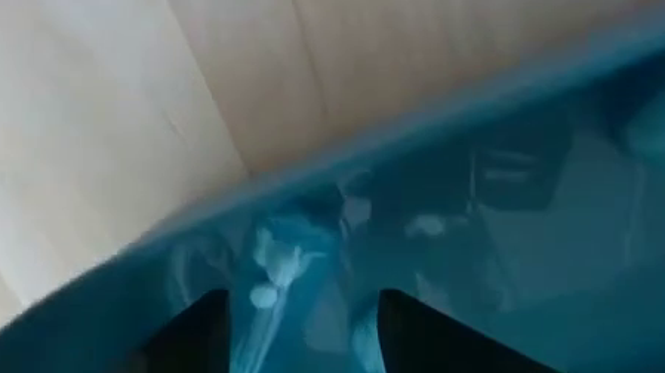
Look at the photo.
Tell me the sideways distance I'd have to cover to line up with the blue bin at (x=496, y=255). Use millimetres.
51 to the right

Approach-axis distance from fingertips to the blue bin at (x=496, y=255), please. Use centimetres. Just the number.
1.9

